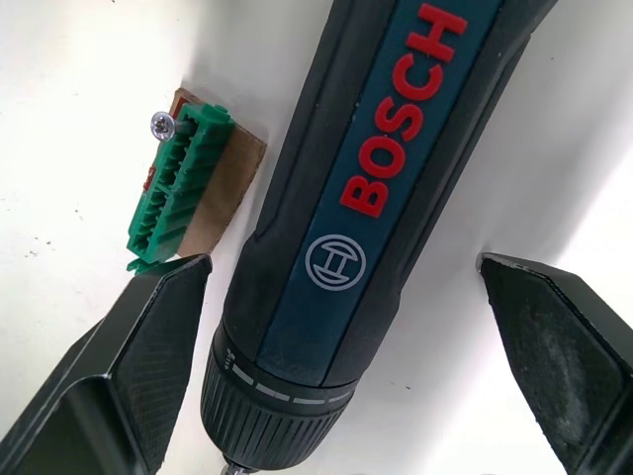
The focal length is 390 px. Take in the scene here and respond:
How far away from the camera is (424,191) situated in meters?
0.070

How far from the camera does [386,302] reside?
8.0cm

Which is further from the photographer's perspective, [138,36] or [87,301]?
[87,301]

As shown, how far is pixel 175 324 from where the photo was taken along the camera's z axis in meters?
0.083

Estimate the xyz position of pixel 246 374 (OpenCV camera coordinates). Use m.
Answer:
(-0.016, 0.032, 0.087)

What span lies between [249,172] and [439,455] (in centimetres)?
10.2

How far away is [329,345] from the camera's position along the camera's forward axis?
8.1cm

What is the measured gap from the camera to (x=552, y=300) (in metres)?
0.072

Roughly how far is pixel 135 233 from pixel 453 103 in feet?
0.255

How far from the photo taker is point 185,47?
97 mm

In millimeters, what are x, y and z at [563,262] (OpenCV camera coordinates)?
(63, 7, 97)

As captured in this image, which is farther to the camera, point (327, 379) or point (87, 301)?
point (87, 301)

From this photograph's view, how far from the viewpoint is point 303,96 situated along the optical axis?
7.3cm

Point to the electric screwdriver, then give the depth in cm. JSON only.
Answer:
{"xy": [366, 187], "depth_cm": 6.9}

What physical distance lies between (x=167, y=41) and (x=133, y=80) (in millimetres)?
14

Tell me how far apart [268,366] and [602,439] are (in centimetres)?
6.2

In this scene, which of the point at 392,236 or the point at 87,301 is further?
the point at 87,301

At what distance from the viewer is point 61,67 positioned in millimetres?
106
